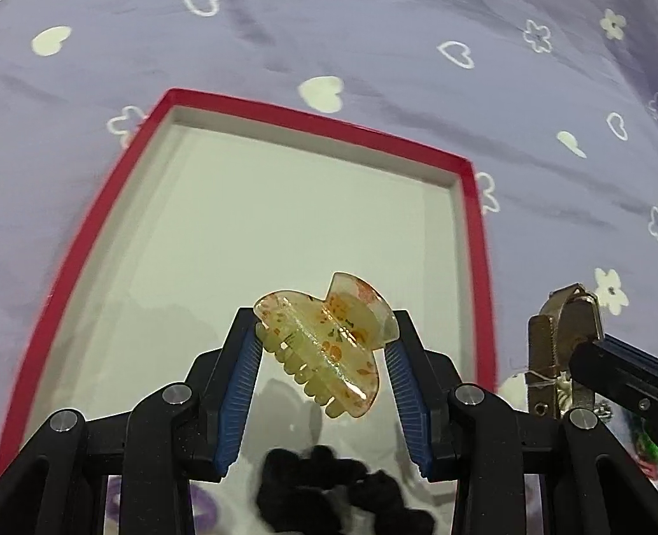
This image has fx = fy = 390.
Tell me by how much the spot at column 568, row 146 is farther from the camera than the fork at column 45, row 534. I don't see the fork anywhere in the frame.
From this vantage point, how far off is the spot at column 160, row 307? 18.4 cm
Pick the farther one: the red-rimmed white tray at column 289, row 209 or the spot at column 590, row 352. the red-rimmed white tray at column 289, row 209
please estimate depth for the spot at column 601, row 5 33.0 cm
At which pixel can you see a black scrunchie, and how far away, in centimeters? column 347, row 521, 14.7 cm
